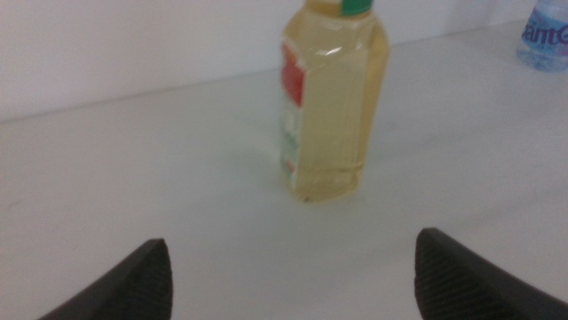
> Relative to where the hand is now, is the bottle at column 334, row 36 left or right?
right
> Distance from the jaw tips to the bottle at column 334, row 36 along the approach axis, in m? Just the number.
0.155
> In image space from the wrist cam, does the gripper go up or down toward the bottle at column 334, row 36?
up
